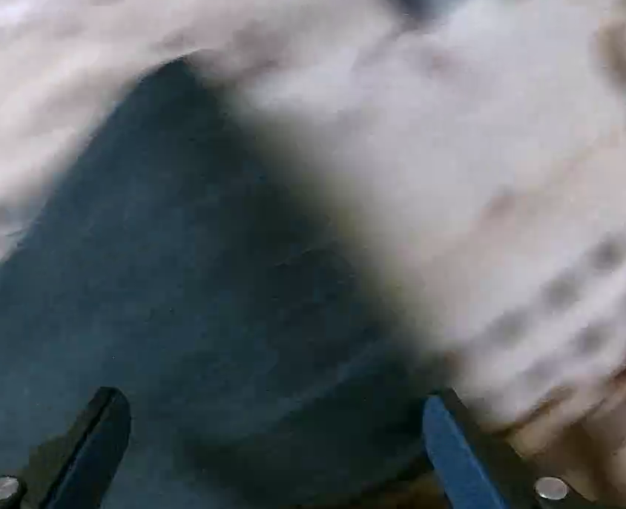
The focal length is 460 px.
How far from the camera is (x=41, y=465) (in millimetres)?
73

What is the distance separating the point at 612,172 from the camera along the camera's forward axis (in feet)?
0.40

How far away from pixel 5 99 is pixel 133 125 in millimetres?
107

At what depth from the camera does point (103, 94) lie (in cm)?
16.9

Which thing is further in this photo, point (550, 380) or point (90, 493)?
point (550, 380)

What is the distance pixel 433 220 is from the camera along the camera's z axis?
5.37 inches

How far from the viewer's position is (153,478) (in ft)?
0.44

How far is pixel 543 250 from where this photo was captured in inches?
5.02

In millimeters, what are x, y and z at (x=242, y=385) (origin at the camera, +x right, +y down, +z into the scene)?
(-21, 39, 131)

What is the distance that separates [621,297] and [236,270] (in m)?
0.12

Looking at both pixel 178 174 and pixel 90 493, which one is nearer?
pixel 90 493

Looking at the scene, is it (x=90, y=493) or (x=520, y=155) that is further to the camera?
(x=520, y=155)

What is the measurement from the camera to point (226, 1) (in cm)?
15.8

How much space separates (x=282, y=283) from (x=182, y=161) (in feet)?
0.17

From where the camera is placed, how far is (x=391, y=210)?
13.9 cm

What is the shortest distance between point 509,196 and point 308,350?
0.08 metres

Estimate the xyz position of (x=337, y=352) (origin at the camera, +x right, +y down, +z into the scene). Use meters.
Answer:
(0.007, 0.028, 0.129)

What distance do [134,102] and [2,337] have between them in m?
0.11

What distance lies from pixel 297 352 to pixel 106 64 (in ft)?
0.47

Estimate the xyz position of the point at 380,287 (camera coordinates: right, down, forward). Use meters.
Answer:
(0.021, 0.010, 0.139)

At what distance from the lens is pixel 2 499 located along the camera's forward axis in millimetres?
59
